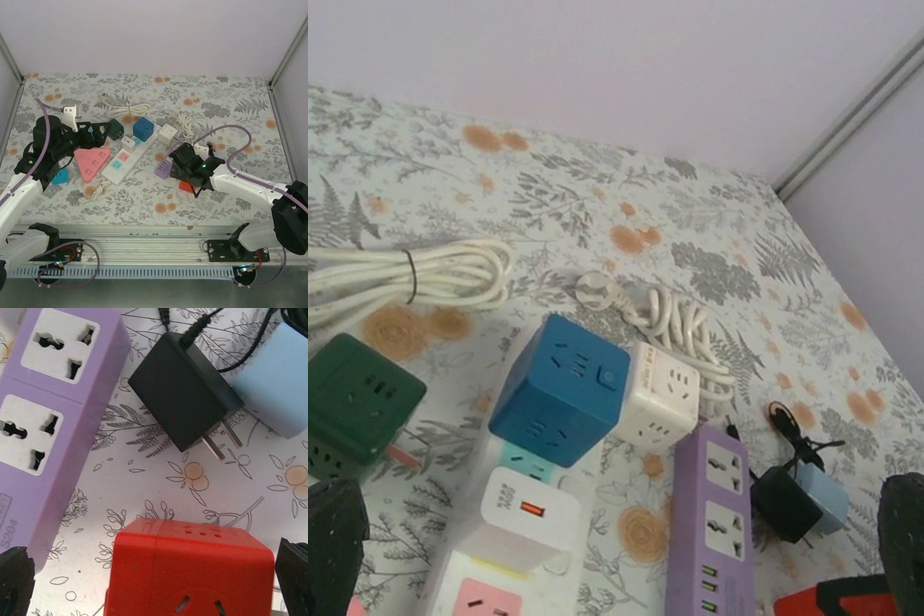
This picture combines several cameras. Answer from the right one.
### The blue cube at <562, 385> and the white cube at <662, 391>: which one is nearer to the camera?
Should be the blue cube.

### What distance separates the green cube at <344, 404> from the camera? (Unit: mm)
Estimated at 272 millimeters.

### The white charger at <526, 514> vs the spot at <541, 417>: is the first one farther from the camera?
no

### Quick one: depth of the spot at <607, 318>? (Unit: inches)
Around 19.7 inches.

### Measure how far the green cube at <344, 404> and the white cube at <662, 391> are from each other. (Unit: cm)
Close to 20.8 centimeters.

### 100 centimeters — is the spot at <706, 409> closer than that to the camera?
yes

